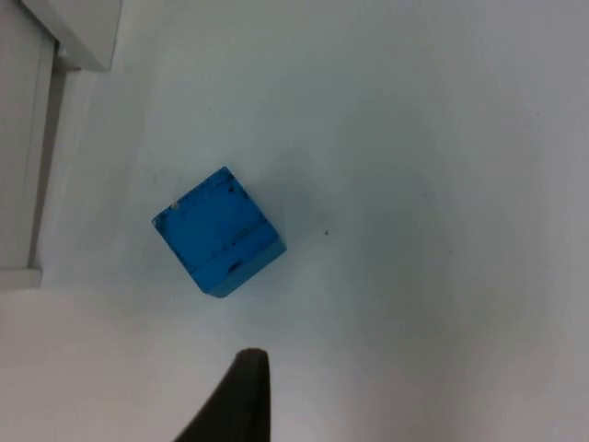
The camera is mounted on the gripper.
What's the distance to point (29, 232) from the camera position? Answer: 33 cm.
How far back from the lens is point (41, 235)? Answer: 35 cm.
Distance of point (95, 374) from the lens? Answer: 33 cm.
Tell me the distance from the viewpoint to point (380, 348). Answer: 32 cm.
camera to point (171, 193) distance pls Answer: 35 cm.
